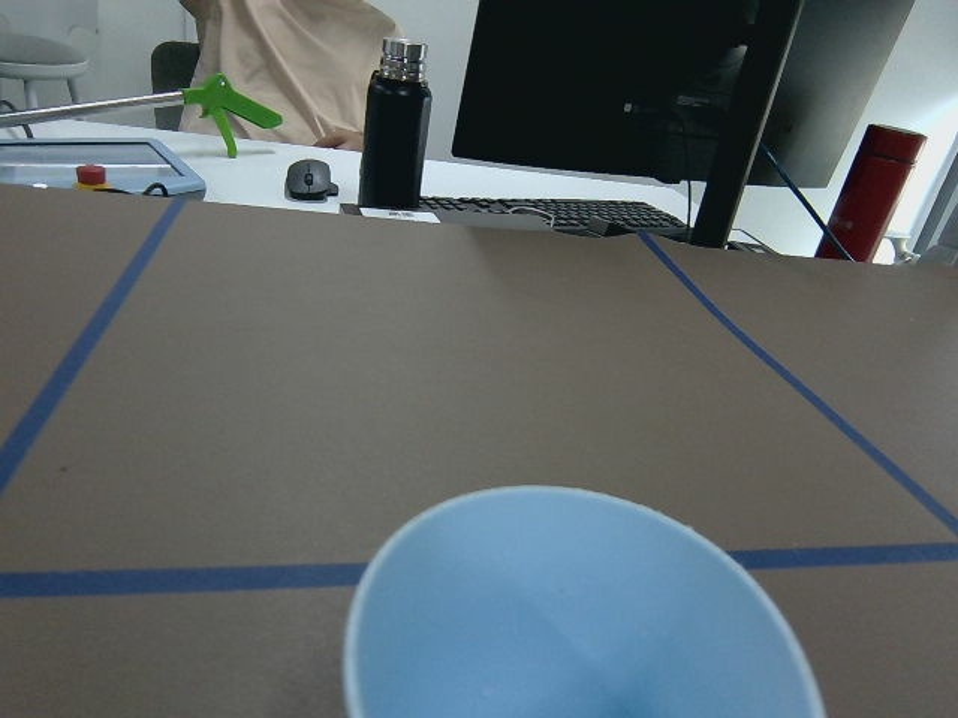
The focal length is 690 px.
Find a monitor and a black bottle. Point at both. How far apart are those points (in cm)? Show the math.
Monitor: pixel (636, 89), depth ≈ 70.7 cm
Black bottle: pixel (397, 97), depth ≈ 72.2 cm
Difference in the image plane ≈ 24.7 cm
Depth difference = 72.2 − 70.7 = 1.5 cm
Total distance = √(difference in the image plane² + depth difference²) = √(24.7² + 1.5²) = 24.7 cm
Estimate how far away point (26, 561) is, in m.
0.221
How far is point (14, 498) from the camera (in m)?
0.244
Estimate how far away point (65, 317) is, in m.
0.361
